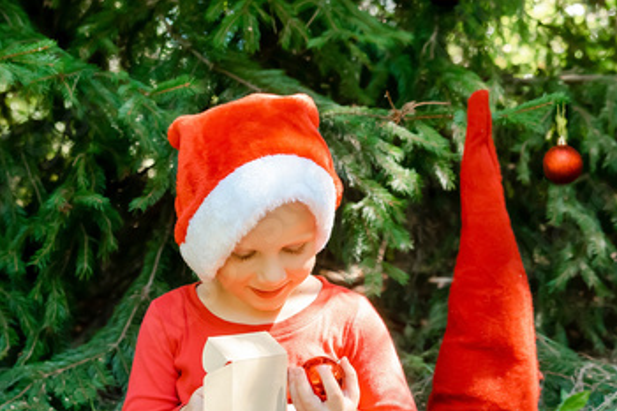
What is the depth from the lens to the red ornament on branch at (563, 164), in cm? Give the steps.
Edge pixels: (542, 165), (583, 165)
Actual size across the view: about 11.5 cm
Size in pixels = 583 - 542 = 41 px
Focal length: about 890 px
Depth = focal length * actual size / size in pixels = 890 * 11.5 / 41 = 249.6 cm
